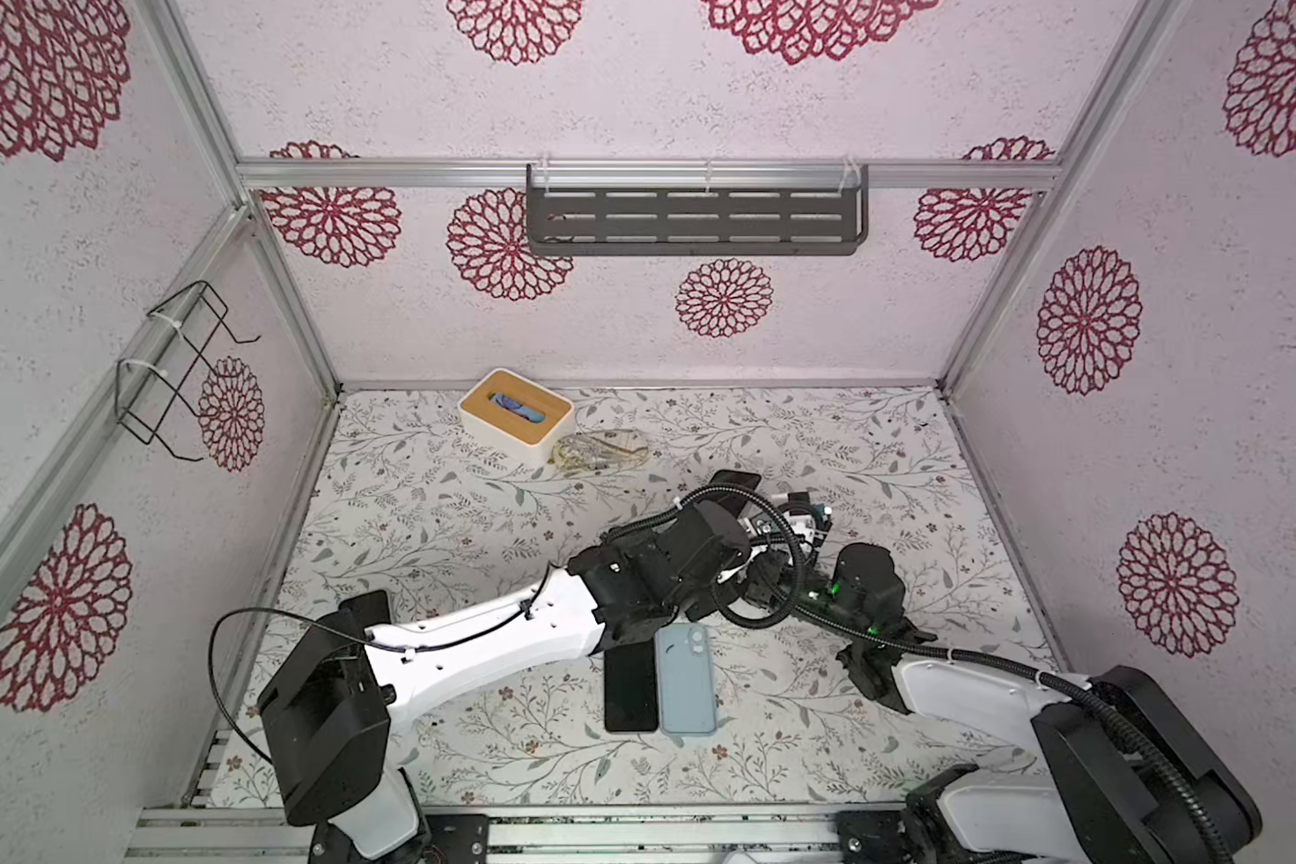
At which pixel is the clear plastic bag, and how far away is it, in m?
(585, 453), 1.100 m
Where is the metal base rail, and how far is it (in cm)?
(219, 862), 76.1 cm
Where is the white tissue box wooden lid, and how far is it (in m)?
(522, 421), 1.106 m
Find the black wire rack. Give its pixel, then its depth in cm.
(144, 392), 74.0 cm
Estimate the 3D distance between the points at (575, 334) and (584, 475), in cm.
27.3
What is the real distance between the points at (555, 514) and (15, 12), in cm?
82.3
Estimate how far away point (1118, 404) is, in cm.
88.7
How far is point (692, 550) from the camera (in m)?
0.568
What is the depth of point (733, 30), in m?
0.817
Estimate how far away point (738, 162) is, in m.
0.942
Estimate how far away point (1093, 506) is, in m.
0.930
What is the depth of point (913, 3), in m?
0.795
